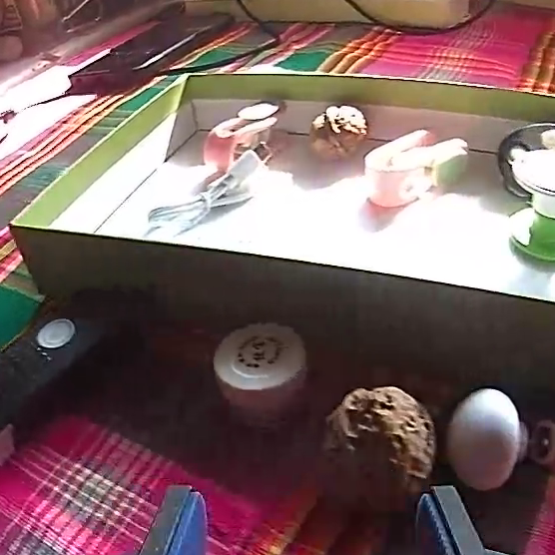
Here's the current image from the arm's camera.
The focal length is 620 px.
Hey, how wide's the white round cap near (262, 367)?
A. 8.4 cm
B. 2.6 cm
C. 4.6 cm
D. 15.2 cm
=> B. 2.6 cm
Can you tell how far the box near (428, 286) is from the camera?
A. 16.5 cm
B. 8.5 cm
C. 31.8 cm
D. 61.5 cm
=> A. 16.5 cm
